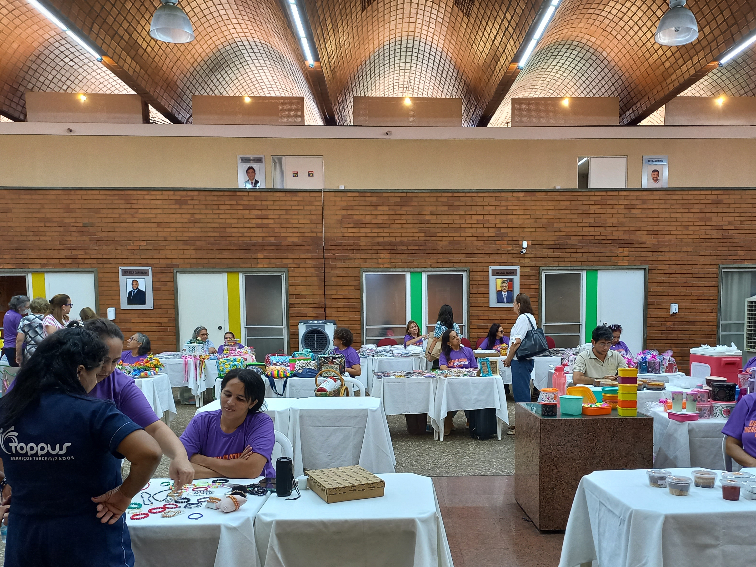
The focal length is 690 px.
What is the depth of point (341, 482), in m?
2.975
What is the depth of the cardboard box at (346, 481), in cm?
300.6
